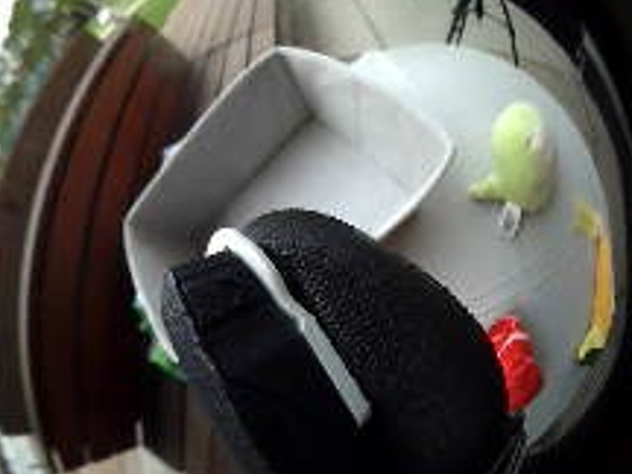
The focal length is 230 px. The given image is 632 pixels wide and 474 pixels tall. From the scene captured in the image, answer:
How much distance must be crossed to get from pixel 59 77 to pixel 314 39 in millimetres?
1740

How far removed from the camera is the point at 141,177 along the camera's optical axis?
788mm

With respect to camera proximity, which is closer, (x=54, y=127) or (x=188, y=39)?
(x=54, y=127)

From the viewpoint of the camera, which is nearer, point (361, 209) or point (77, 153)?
point (361, 209)

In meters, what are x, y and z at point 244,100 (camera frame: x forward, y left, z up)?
(0.266, 0.082, 0.185)

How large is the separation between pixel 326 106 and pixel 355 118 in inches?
2.16

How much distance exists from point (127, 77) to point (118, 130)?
0.33m

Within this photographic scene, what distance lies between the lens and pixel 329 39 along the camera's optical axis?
53.91 inches

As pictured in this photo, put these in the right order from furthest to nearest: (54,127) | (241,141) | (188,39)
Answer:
(188,39)
(54,127)
(241,141)

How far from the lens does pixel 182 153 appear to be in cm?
25.9

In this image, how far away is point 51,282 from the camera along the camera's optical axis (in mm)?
415

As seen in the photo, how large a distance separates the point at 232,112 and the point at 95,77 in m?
1.02

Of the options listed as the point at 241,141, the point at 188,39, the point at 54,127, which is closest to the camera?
the point at 241,141

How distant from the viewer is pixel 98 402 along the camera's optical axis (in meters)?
0.52

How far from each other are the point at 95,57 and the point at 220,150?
4.623ft

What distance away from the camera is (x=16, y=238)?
14.20 inches

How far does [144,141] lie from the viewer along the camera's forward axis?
0.80 metres

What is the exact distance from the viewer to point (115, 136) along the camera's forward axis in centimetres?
65.0

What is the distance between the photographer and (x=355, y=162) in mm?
340

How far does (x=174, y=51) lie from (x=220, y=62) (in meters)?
0.39

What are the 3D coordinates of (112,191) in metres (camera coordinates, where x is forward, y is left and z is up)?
(0.656, 0.809, 0.180)

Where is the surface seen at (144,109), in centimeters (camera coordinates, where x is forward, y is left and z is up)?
(78.3, 78.5, 64.9)
